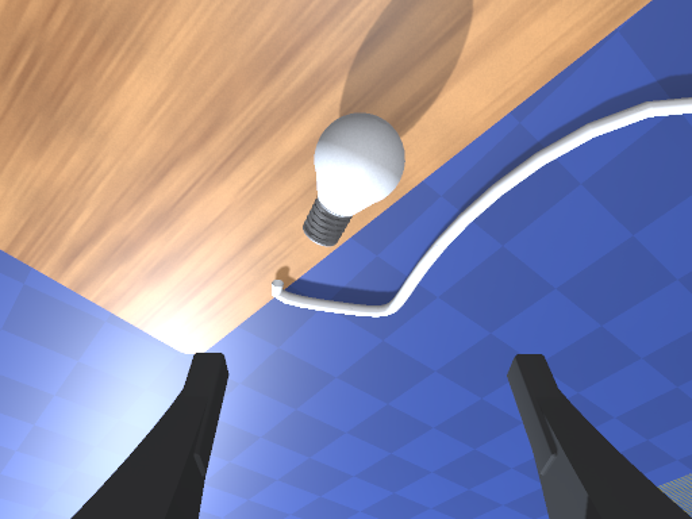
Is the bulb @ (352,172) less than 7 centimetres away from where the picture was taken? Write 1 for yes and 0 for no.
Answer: 0
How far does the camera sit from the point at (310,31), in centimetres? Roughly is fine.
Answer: 16 centimetres
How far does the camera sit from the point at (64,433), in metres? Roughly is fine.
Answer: 0.31 metres
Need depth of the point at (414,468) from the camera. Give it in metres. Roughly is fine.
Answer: 0.34 metres
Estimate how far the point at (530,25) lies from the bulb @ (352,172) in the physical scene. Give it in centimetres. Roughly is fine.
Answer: 8 centimetres
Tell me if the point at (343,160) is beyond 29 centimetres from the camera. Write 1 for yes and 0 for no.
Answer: 0
